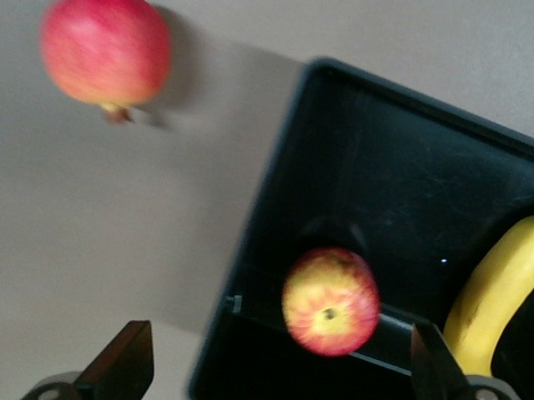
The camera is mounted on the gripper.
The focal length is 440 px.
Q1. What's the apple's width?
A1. 6.9 cm.

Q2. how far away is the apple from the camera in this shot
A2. 30.2 cm.

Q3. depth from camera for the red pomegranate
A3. 25.8 cm.

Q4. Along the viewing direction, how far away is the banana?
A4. 32.2 cm.

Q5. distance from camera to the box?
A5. 33.7 cm.

